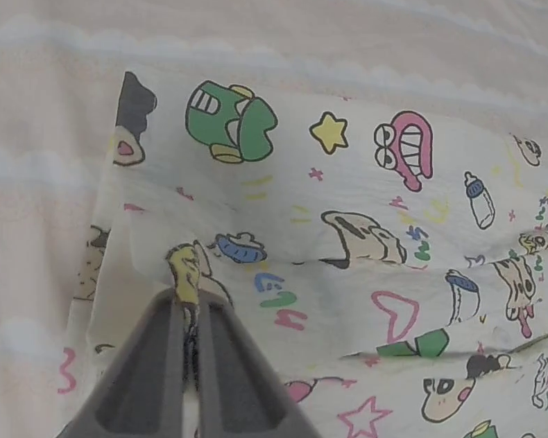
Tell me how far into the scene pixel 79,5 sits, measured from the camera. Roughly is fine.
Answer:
It's about 16 centimeters away.
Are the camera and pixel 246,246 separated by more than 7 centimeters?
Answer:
Yep
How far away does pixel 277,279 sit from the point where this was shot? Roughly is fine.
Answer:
The depth is 16 centimeters.
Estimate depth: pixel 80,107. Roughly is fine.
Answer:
Depth: 15 centimeters.
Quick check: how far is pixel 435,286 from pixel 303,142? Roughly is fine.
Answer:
approx 10 centimeters
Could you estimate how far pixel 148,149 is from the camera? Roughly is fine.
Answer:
It's 14 centimeters away.
